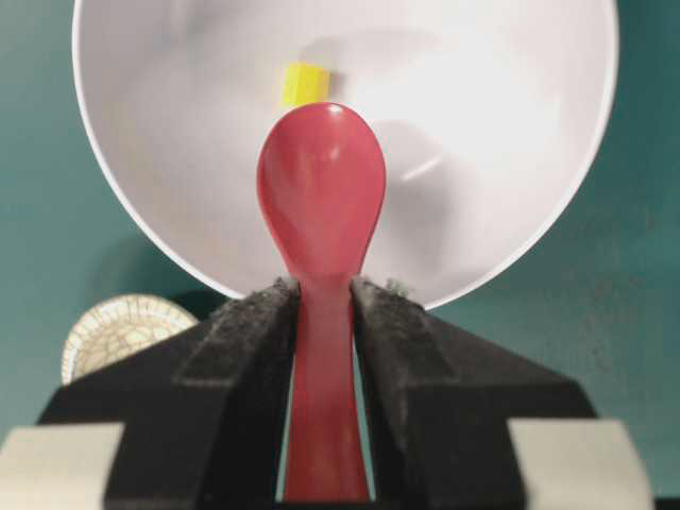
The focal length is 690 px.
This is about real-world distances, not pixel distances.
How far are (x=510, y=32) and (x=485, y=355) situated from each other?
0.156 meters

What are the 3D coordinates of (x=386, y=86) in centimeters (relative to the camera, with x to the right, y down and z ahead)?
(1.7, -6.0, 23.4)

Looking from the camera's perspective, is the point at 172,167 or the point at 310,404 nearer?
the point at 310,404

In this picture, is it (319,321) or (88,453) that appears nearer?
(88,453)

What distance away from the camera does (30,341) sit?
0.922 feet

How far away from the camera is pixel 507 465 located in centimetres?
7.2

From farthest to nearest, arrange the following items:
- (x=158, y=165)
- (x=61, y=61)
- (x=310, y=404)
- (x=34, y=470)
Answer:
(x=61, y=61) > (x=158, y=165) > (x=310, y=404) > (x=34, y=470)

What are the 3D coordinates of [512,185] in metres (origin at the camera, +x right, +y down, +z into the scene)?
(0.054, -0.024, 0.211)

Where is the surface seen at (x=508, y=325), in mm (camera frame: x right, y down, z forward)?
(65, 23, 259)

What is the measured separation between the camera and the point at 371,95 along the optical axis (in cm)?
23.3

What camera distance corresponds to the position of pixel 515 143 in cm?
21.7

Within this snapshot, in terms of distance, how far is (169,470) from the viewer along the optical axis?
7.1cm

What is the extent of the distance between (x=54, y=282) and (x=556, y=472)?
245 millimetres

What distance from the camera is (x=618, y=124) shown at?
0.246 metres

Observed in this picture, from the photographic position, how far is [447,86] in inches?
9.23

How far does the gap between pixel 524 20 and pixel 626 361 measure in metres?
0.133

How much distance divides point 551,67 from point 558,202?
50mm

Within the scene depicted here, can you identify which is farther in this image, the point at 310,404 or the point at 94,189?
the point at 94,189

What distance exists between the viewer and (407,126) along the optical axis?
237 mm

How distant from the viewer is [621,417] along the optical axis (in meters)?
0.265

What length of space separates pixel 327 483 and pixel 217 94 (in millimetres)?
145

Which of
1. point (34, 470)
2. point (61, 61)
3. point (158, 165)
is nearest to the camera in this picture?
point (34, 470)

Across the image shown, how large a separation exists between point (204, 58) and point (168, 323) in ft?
0.286
